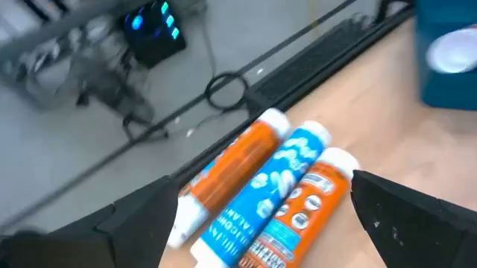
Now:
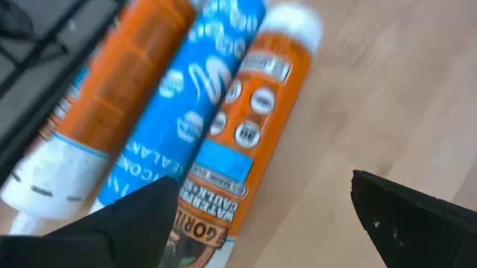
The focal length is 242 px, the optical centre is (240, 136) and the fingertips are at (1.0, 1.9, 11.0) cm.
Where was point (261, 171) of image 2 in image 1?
[306, 248]
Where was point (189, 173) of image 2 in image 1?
[259, 236]
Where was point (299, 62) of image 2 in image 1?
[340, 184]
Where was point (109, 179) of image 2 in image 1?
[210, 228]
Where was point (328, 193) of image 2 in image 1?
out of view
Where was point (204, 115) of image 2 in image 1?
[275, 203]
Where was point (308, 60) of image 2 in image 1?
[346, 184]
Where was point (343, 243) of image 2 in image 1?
out of view
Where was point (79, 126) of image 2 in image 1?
[202, 193]
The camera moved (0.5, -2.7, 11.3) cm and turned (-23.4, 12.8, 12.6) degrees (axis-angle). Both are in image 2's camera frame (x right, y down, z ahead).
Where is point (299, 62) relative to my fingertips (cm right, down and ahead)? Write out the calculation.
In image 1: (340, 184)
Lens distortion: small, but the parallax is too slight for a reliable depth
Depth ≈ 16.8 cm
Right of the camera = (x - centre x) · depth / focal length = (299 - 240) · 16.8 / 242 = 4.1 cm
Down from the camera = (y - centre y) · depth / focal length = (62 - 136) · 16.8 / 242 = -5.1 cm
Offset = (right, down, depth) - fingertips = (4.1, -5.1, 16.8) - (1.0, 1.9, 11.0) = (3.1, -7.0, 5.8) cm
Between the fingers? no
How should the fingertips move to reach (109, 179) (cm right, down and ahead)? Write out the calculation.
In image 1: (210, 228)
Lens distortion: small
Corrected for the turn = (210, 228) rotated by (23.4, -12.8, -12.6) degrees = (167, 137)
Shift in x = 167 - 109 = 58 px
Pixels from centre = 167 - 240 = -73 px
Depth = (focal length · move right - pixels from centre · move ahead) / shift = (242 · 0.5 - (-73) · 11.3) / 58 = (121 - (-824.9)) / 58 = 945.9 / 58 = 16.3 cm
Right of the camera = (x - centre x) · depth / focal length = (109 - 240) · 16.3 / 242 = -8.8 cm
Down from the camera = (y - centre y) · depth / focal length = (179 - 136) · 16.3 / 242 = 2.9 cm
Offset = (right, down, depth) - fingertips = (-8.8, 2.9, 16.3) - (1.0, 1.9, 11.0) = (-9.8, 1.0, 5.3) cm
Between the fingers? no
